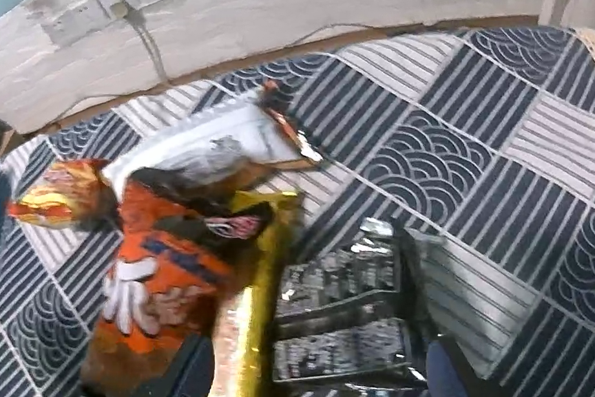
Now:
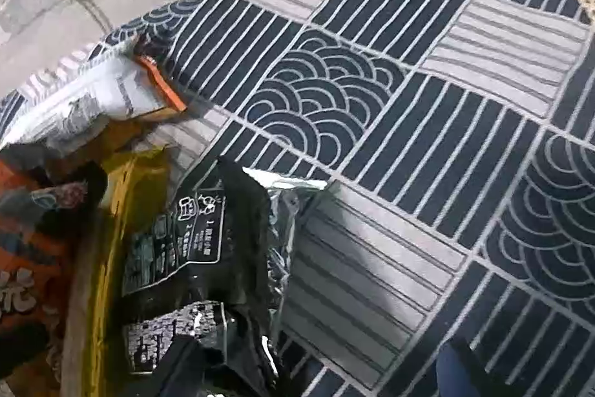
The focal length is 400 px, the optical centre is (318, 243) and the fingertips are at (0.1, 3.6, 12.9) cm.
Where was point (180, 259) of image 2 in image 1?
[363, 288]
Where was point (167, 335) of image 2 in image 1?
[345, 346]
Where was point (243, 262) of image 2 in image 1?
[414, 293]
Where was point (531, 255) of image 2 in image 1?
[579, 296]
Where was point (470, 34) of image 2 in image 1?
[539, 128]
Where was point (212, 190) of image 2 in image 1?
[387, 238]
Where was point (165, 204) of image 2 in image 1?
[293, 241]
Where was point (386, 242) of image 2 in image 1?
[481, 283]
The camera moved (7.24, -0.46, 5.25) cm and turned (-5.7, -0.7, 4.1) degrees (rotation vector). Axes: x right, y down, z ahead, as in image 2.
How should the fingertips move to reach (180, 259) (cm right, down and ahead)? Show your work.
Match in image 1: (363, 288)
Lens distortion: small
Corrected for the turn = (363, 288) rotated by (5.7, 0.7, -4.1) degrees = (369, 245)
Parallax in x = 369 - 180 = 189 px
Pixels from centre = 369 - 318 = 51 px
Depth = (focal length · move right - pixels from centre · move ahead) / parallax = (400 · 7.24 - 51 · 5.25) / 189 = (2896 - 267.75) / 189 = 2628.25 / 189 = 13.9 cm
Right of the camera ≈ -5.0 cm
Down from the camera ≈ 0.6 cm
From the fingertips = (right, down, depth) - fingertips = (-5.0, 0.6, 13.9) - (0.1, 3.6, 12.9) = (-5.1, -3.0, 1.0) cm
Is that point where the fingertips would close? no
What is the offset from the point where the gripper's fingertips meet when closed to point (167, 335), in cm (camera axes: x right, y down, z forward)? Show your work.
Match in image 1: (345, 346)
Lens distortion: large, but it mostly cancels out here
Corrected for the turn = (345, 346) rotated by (5.7, 0.7, -4.1) degrees = (355, 302)
Parallax in x = 355 - 167 = 188 px
Pixels from centre = 355 - 318 = 37 px
Depth = (focal length · move right - pixels from centre · move ahead) / parallax = (400 · 7.24 - 37 · 5.25) / 188 = (2896 - 194.25) / 188 = 2701.75 / 188 = 14.4 cm
Right of the camera ≈ -5.9 cm
Down from the camera ≈ 3.6 cm
From the fingertips = (right, down, depth) - fingertips = (-5.9, 3.6, 14.4) - (0.1, 3.6, 12.9) = (-6.0, 0.0, 1.5) cm
Is that point where the fingertips would close? no
